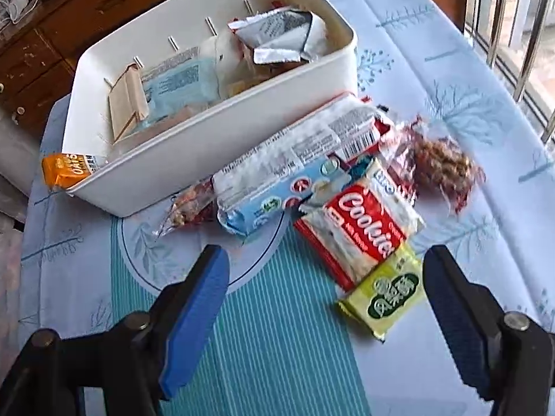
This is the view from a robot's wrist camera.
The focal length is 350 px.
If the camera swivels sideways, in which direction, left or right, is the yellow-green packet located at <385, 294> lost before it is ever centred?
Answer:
left
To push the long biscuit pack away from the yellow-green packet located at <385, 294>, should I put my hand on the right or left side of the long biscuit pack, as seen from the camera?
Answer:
right
